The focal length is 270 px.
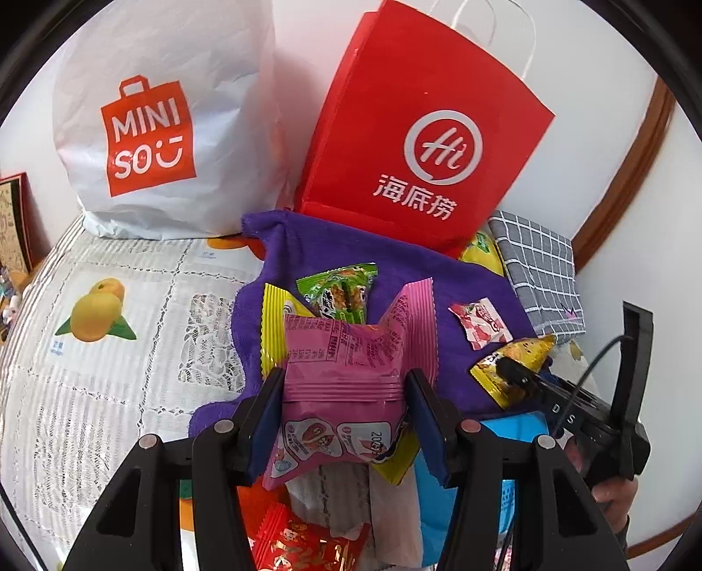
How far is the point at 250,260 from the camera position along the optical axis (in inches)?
9.74

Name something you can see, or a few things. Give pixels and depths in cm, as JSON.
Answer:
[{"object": "pink packet", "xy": [346, 369], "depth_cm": 10.3}]

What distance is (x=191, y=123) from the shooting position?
142 millimetres

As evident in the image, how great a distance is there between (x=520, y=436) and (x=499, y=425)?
2.4cm

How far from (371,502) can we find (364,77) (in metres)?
0.321

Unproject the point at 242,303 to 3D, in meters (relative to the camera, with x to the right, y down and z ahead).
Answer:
(-0.071, -0.001, 0.177)

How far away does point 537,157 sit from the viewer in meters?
0.347

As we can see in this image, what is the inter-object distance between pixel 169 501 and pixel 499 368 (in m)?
0.267

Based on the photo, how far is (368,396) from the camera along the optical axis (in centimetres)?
9.8

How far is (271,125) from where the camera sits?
19.5 centimetres

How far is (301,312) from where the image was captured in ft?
0.443

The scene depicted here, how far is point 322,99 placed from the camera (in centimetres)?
26.2

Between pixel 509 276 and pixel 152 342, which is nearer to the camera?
pixel 152 342

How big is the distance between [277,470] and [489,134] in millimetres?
318

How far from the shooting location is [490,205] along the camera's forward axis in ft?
0.924

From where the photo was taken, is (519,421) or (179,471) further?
(519,421)

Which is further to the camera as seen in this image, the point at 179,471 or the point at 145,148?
the point at 145,148

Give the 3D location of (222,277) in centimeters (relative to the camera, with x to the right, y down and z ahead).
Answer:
(-11.0, -2.5, 22.2)
